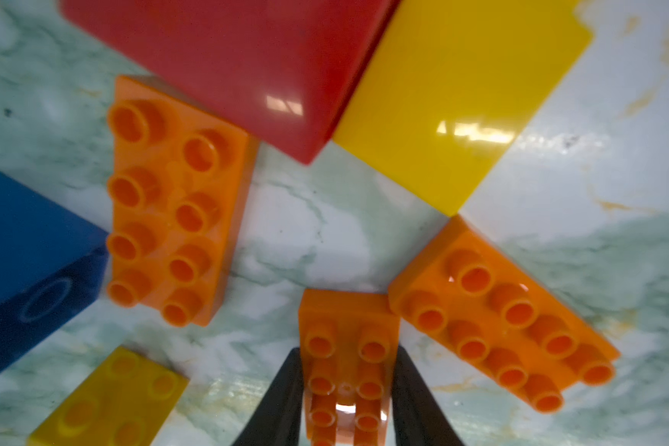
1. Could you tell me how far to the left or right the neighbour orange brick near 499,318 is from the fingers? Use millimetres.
44 millimetres to the right
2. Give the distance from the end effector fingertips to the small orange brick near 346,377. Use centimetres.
About 1.0 centimetres
